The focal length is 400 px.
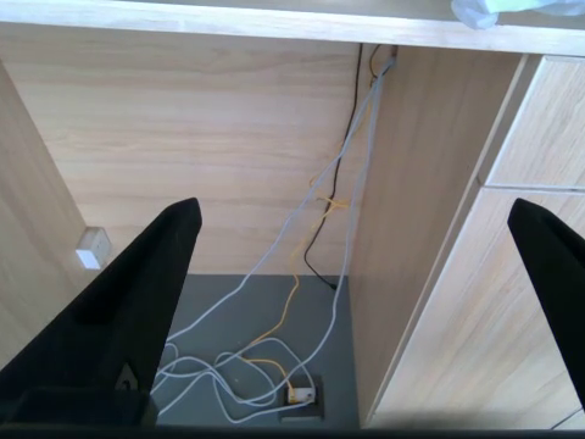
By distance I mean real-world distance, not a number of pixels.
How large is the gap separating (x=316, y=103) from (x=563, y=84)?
0.64 metres

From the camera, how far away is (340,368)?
109.3 centimetres

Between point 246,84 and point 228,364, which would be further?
point 228,364

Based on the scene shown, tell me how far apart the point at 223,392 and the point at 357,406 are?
34.7 cm

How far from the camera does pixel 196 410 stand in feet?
3.46

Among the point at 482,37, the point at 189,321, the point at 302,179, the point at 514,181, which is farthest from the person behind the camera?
the point at 189,321

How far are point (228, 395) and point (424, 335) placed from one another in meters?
0.68

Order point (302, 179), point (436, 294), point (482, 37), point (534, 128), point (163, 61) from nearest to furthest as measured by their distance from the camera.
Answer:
point (482, 37) < point (534, 128) < point (436, 294) < point (163, 61) < point (302, 179)

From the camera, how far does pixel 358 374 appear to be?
1017 mm

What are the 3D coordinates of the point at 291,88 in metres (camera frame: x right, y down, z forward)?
(0.002, -0.270, 0.860)

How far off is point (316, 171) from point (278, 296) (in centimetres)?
43.1

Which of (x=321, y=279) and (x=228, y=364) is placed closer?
(x=228, y=364)

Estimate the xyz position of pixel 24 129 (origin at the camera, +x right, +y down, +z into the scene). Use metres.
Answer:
(-0.560, -0.188, 0.926)

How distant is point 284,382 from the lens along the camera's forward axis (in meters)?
1.07

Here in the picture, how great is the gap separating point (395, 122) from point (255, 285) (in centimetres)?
72.3

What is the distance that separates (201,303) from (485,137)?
1.03 m

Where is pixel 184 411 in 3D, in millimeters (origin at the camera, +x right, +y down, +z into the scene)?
(-268, 486, 1055)

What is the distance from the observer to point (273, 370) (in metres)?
1.10

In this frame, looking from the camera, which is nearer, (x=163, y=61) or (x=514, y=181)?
(x=514, y=181)

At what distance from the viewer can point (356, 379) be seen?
1.06 metres

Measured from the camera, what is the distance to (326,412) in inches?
40.48

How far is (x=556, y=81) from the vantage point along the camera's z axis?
0.896 feet

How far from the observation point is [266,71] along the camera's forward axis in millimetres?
840
